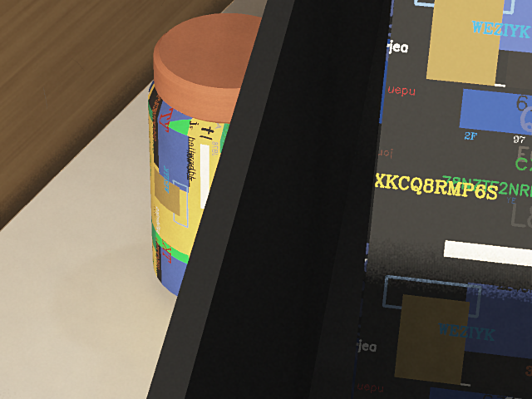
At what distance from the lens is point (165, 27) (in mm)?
1041

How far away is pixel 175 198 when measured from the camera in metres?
0.59

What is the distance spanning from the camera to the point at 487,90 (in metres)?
0.48

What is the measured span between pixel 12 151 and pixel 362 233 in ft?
1.01

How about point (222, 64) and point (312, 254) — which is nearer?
point (312, 254)

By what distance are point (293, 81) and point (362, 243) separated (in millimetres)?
259

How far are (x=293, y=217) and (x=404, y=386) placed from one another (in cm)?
8.2

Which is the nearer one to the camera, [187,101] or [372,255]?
[372,255]

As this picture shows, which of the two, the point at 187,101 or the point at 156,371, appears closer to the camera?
the point at 156,371

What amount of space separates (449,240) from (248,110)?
0.506 ft

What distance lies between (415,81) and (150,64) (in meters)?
0.57

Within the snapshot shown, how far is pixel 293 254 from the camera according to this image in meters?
0.46

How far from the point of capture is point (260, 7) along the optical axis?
810 millimetres

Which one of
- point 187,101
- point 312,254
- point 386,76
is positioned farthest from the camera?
point 187,101

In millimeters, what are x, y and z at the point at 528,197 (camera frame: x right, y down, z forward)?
(79, -1, 481)

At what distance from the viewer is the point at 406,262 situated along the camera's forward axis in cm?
48.8

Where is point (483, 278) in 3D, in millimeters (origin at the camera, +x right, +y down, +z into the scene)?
(66, 24, 486)

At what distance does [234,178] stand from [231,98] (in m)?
0.24

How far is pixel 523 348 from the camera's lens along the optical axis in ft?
1.60

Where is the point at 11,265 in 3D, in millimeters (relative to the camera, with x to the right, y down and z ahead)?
(-103, 27, 645)

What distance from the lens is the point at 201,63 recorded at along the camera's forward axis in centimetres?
57.3

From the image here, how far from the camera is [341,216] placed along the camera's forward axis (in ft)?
2.16

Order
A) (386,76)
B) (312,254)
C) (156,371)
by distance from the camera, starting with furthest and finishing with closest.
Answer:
(312,254)
(386,76)
(156,371)
